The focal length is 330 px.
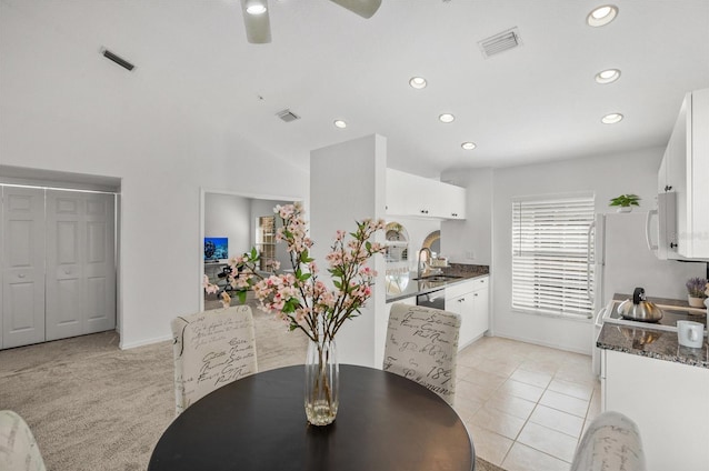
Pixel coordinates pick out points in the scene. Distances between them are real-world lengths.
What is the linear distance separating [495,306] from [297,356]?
9.32 feet

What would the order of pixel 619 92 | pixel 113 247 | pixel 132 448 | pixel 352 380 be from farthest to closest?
pixel 113 247, pixel 619 92, pixel 132 448, pixel 352 380

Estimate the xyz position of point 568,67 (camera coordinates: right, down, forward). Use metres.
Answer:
(1.58, -1.25, 2.45)

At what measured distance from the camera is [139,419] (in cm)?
253

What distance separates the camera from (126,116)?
403 centimetres

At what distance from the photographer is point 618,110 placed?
2.90 metres

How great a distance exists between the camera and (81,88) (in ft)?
12.1

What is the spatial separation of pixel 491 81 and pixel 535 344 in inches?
133

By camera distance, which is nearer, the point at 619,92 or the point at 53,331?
the point at 619,92

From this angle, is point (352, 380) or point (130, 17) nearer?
point (352, 380)

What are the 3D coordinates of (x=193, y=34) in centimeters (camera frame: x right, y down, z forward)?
(-142, -178, 293)

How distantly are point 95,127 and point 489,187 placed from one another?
5.02 meters

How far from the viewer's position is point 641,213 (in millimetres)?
3243

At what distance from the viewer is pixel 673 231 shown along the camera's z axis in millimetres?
1847

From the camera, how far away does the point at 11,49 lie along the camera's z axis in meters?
3.24

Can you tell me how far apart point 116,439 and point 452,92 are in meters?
3.75

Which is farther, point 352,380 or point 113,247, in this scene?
point 113,247

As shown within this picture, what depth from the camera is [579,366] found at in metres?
3.65

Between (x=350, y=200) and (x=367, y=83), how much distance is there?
1.09m

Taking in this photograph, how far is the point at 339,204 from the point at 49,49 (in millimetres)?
3367

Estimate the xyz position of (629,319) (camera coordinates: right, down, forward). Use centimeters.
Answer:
(185, 56, 223)

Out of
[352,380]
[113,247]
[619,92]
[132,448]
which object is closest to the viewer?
[352,380]

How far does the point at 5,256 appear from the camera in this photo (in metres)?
3.95
